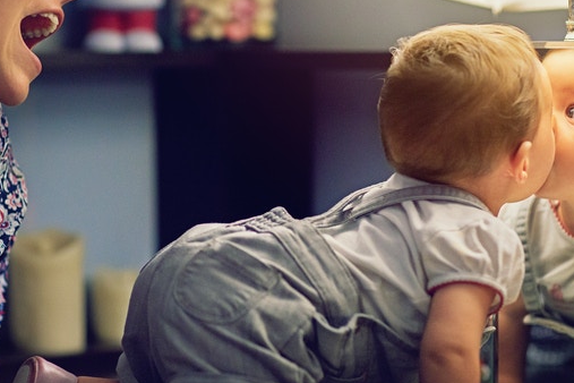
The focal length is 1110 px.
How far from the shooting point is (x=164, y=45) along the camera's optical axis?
2.46 m

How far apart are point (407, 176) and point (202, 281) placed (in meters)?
0.19

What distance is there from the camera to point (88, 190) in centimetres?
247

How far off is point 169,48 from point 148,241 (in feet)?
1.52

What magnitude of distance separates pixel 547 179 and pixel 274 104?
122 centimetres

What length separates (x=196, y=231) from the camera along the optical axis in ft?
2.96

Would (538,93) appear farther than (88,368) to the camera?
No

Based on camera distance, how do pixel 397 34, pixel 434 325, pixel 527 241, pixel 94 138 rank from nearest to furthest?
pixel 434 325 < pixel 527 241 < pixel 397 34 < pixel 94 138

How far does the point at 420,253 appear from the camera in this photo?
86cm

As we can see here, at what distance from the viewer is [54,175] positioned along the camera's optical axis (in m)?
2.41

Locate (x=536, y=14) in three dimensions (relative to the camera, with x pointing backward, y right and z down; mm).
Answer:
(-1684, 377, -268)

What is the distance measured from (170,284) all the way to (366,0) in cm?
133

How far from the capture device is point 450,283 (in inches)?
33.1

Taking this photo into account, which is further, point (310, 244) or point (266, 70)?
point (266, 70)

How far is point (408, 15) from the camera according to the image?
203 cm

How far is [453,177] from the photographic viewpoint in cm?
89

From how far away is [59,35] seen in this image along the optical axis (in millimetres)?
2401

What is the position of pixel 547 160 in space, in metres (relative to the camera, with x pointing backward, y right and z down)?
(-0.91, 0.21, -0.03)

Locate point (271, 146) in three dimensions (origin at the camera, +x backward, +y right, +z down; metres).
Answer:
(-2.12, -0.03, -0.09)

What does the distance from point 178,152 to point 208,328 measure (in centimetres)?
163

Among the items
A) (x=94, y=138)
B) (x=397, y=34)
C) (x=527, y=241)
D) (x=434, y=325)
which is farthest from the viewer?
(x=94, y=138)

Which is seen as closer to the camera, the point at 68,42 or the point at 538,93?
the point at 538,93

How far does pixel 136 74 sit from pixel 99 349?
0.64 m
